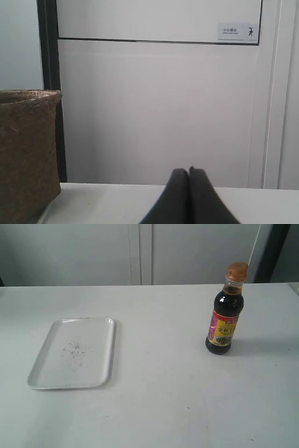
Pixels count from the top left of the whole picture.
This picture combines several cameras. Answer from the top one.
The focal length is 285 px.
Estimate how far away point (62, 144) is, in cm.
115.3
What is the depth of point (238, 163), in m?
1.106
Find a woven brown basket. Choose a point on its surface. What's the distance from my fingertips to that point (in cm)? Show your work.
Where the fingertips would meet: pixel (188, 189), depth ≈ 12.0 cm
Woven brown basket: pixel (26, 155), depth ≈ 53.2 cm
Ahead = object depth − fingertip depth = 53.2 − 12.0 = 41.2 cm
Right of the fingertips ≈ -29.4 cm
Down from the fingertips ≈ 4.6 cm
Straight-line distance = √(ahead² + right² + down²) = √(41.2² + (-29.4)² + 4.6²) = 50.8 cm
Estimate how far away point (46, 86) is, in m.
1.028
